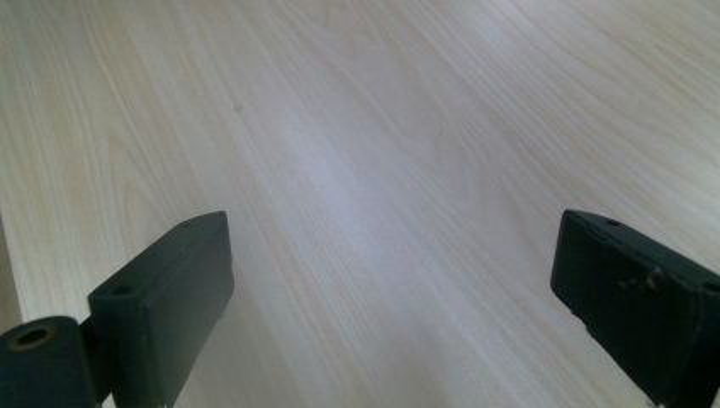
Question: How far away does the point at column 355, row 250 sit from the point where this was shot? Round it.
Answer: 20 cm

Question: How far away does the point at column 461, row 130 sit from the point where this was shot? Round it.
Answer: 23 cm

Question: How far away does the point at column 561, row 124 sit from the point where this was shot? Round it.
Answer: 23 cm

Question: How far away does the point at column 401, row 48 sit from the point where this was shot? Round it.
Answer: 26 cm

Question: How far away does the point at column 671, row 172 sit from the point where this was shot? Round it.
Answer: 21 cm

